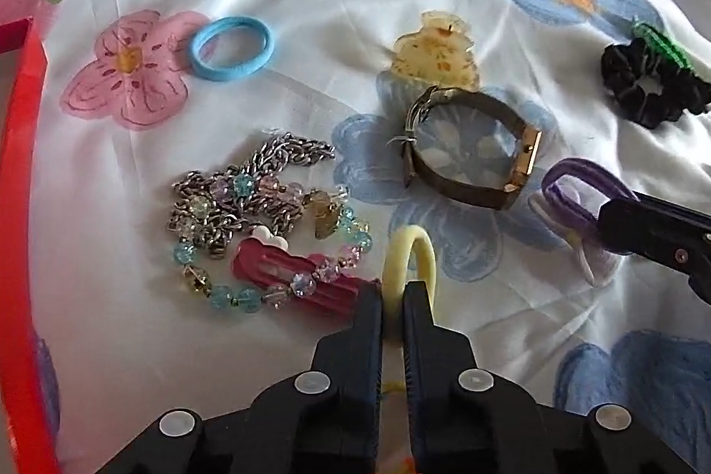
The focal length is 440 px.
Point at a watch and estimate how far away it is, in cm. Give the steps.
Location: (464, 192)
Edges: (404, 127), (532, 166)
Span in the image = sqrt((532 - 404)**2 + (166 - 127)**2) = 134 px
Actual span ~ 5.6 cm
Distance = focal length * actual span / span in the image = 440 * 5.6 / 134 = 18.4 cm
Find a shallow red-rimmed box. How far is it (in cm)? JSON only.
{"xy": [16, 131], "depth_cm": 11.0}
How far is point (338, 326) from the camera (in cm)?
13.7
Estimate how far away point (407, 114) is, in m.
0.192
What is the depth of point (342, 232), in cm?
15.8
